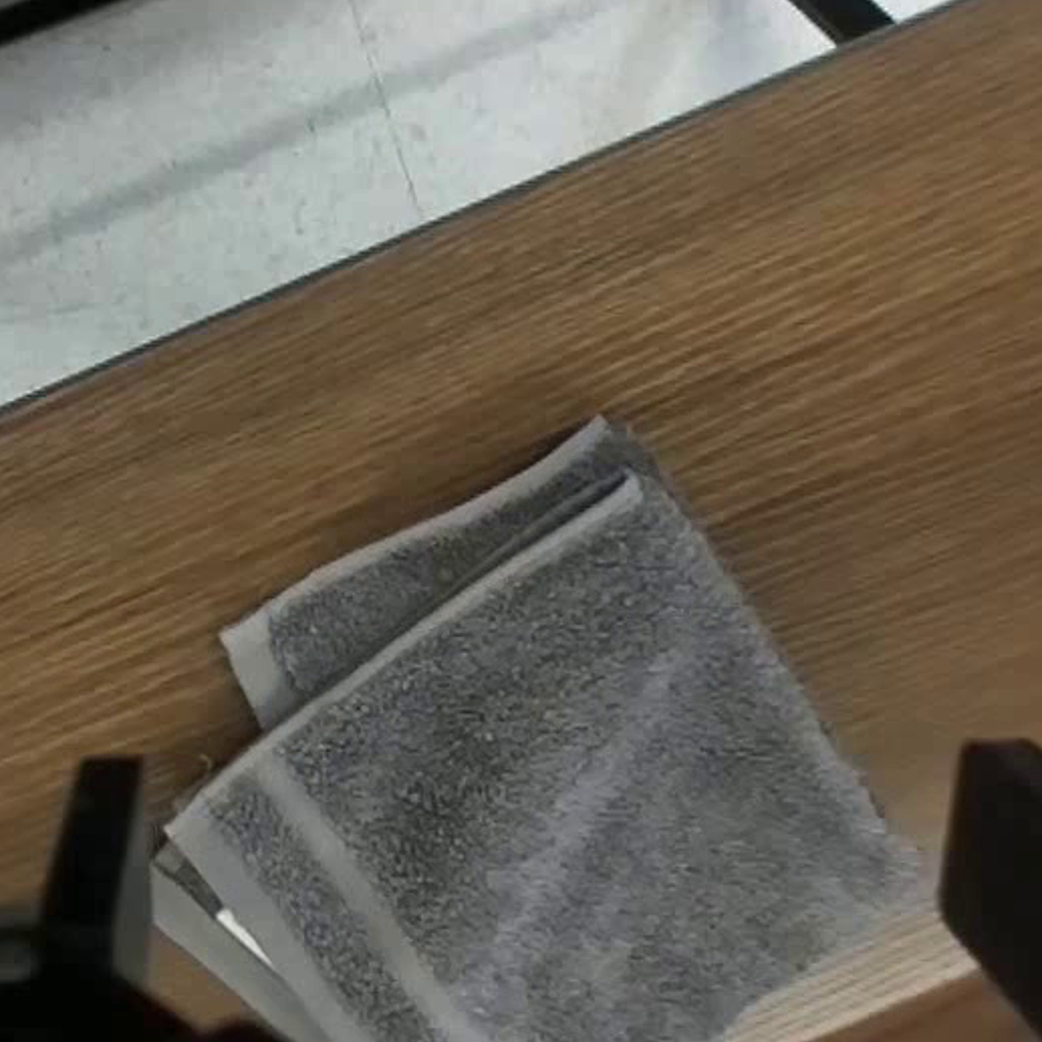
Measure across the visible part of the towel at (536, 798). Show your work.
True span ≈ 17.3 cm
Endpoints: (278, 971), (771, 642)
Apparent span = √((771 - 278)² + (971 - 642)²) = 593 px
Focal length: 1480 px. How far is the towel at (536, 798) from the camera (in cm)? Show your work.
Distance = focal length · true span / apparent span = 1480 · 17.3 / 593 = 43.2 cm
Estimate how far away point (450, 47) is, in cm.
108.1
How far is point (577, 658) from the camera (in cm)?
41.5
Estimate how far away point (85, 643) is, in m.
0.420
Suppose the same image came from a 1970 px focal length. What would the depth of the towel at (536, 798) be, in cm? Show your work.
Distance = focal length · true span / apparent span = 1970 · 17.3 / 593 = 57.5 cm
